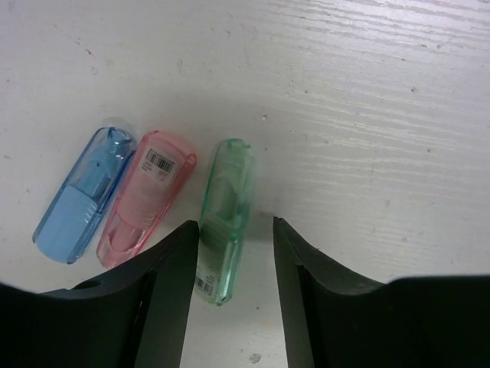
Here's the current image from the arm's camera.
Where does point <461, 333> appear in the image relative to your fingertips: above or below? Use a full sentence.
In the image, point <461, 333> is below the fingertips.
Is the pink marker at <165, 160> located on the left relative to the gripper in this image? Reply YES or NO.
YES.
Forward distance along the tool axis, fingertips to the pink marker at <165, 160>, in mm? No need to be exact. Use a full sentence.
The forward distance from the fingertips along the gripper's pointing direction to the pink marker at <165, 160> is 18 mm.
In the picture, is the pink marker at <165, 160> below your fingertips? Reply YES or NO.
NO.
